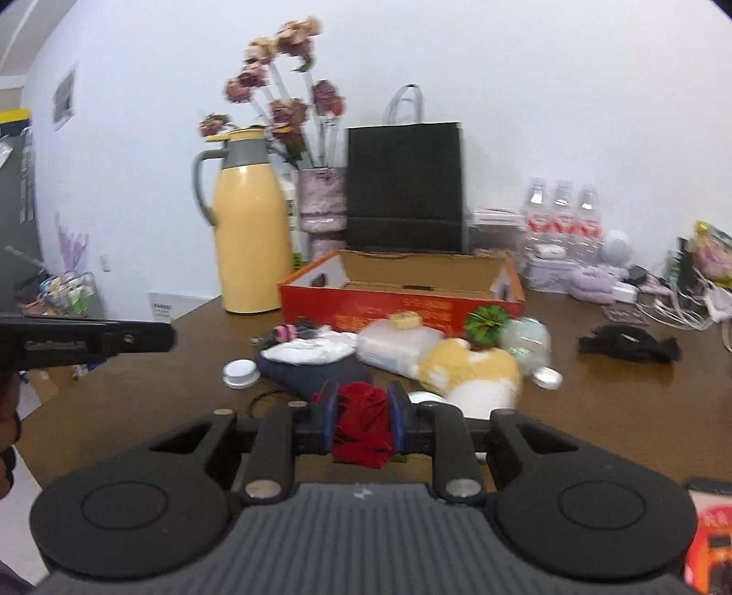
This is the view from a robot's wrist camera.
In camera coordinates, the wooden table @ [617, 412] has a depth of 0.27 m.
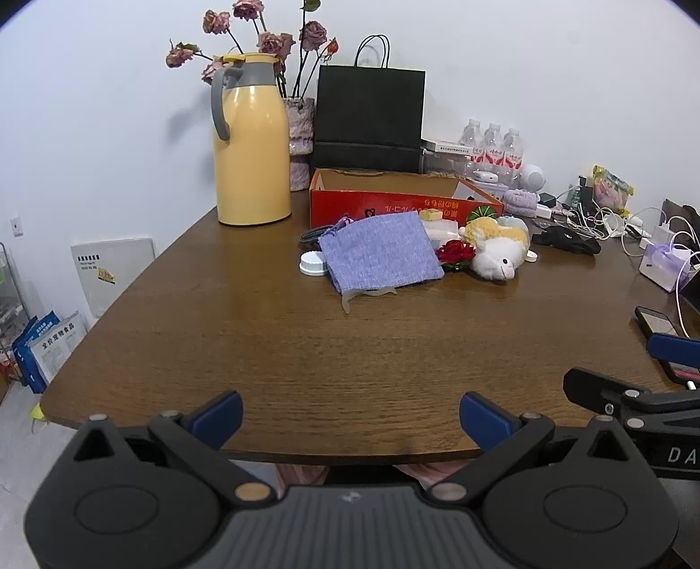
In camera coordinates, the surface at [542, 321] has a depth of 0.33 m.
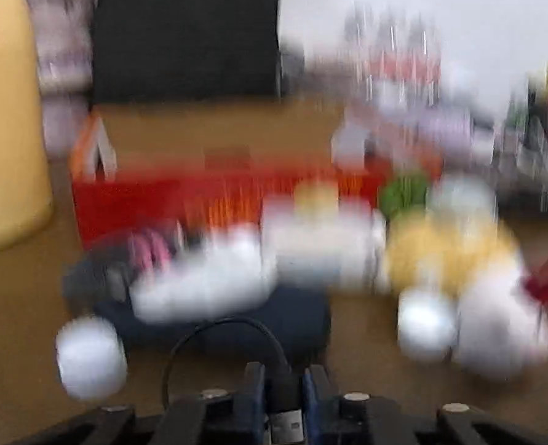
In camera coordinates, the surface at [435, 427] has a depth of 0.09 m.
